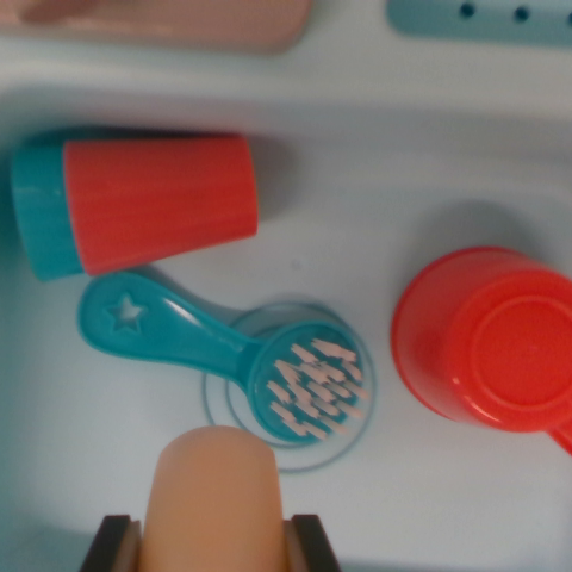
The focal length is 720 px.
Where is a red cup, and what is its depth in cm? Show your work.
Location: (490, 328)
Endpoints: (479, 425), (534, 261)
Span in the image = √((534 - 479)² + (425 - 261)²) = 173 px
True span ≈ 5.0 cm
Depth = focal length · true span / span in the image = 720 · 5.0 / 173 = 20.8 cm
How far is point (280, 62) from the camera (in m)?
0.18
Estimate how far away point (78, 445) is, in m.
0.25
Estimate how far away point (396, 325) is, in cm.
24.1
